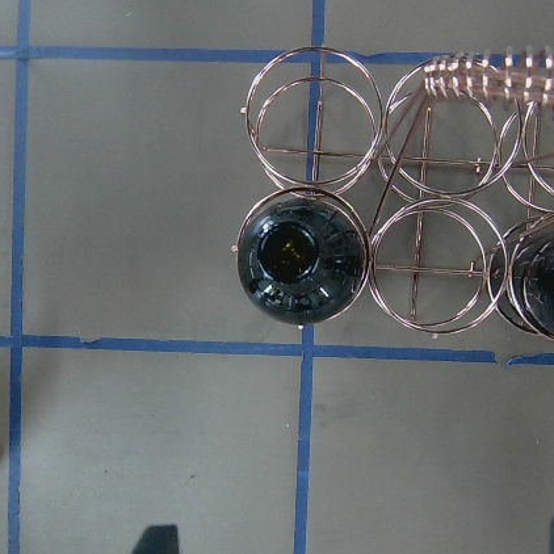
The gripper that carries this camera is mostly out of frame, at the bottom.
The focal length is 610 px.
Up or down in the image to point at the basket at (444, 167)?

up

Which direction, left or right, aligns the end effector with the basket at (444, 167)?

right

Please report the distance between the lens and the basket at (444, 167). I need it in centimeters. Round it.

49

